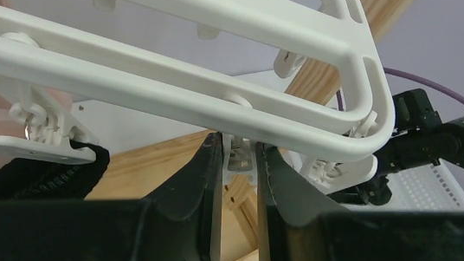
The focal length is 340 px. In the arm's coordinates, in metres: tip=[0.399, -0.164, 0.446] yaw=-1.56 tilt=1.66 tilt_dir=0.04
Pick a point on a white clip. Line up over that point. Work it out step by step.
White clip: at (239, 161)
Spot straight below the gripper: (239, 142)
Offset right in the image ≈ -0.001 m
Offset up in the image ≈ -0.012 m
Image right, in the arm's axes = (cos(yaw), sin(yaw)) = (cos(-1.56), sin(-1.56)) = (0.011, -1.000)
Image up, in the arm's axes = (-sin(yaw), cos(yaw)) = (1.000, 0.011)
Move = offset right × image right + offset up × image up = -0.001 × (0.011, -1.000) + (-0.012) × (1.000, 0.011) = (-0.012, 0.001) m
Target = tip + move = (0.399, -0.164) + (-0.012, 0.001) = (0.387, -0.163) m
Length of the move = √((-0.012)² + 0.001²) = 0.012 m
Lined up before the move (within 0.02 m)? 0.012 < 0.02, so yes
